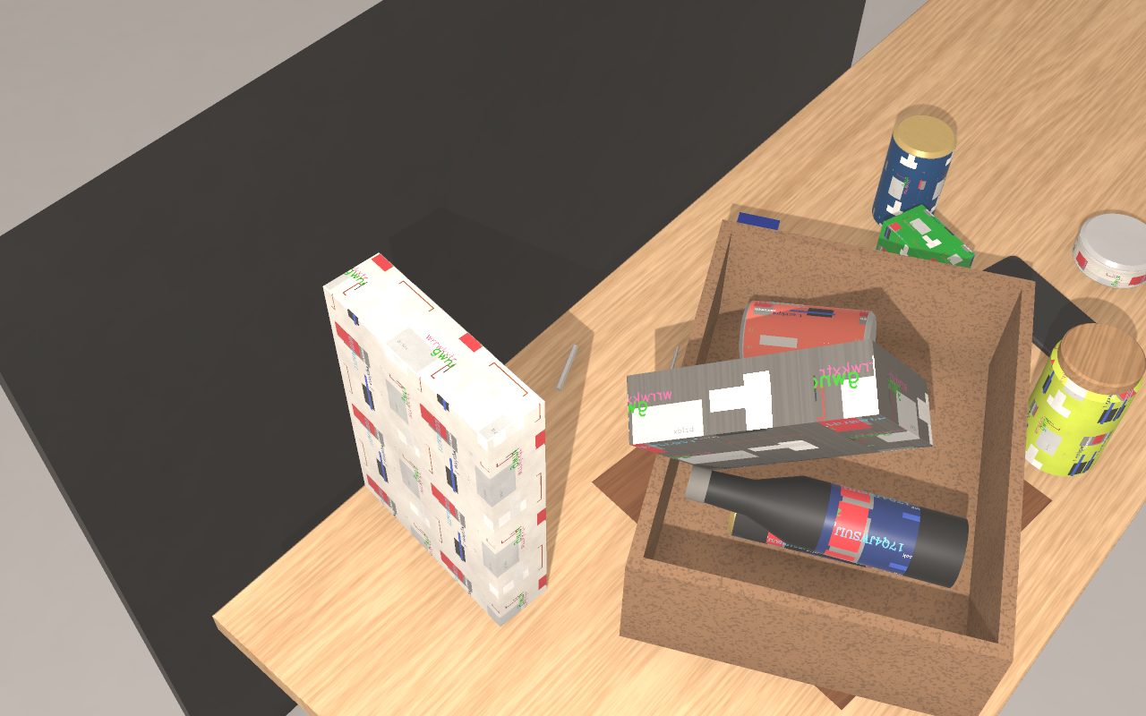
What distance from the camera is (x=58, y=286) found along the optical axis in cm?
103.0

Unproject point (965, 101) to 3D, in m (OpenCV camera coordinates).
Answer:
(0.477, -0.312, 1.542)

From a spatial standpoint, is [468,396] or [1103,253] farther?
[1103,253]

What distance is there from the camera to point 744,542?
3.770ft

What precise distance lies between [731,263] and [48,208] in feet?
2.072

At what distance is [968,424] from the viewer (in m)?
1.235

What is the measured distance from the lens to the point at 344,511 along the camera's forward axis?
1.168 meters

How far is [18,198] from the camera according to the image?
241.1cm

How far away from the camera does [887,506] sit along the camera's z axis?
3.446 feet

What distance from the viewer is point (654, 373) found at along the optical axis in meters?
0.992

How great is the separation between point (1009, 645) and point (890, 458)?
0.278 meters

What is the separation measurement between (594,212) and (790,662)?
0.794 metres

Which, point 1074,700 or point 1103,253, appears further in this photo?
point 1074,700

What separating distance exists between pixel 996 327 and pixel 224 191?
74.0cm

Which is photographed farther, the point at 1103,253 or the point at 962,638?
the point at 1103,253

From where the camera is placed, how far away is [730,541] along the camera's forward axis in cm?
115.0

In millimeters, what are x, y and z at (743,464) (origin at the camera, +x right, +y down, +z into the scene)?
(148, 93, 1100)

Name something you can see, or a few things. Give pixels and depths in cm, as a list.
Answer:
- can (914, 166): 131.7 cm
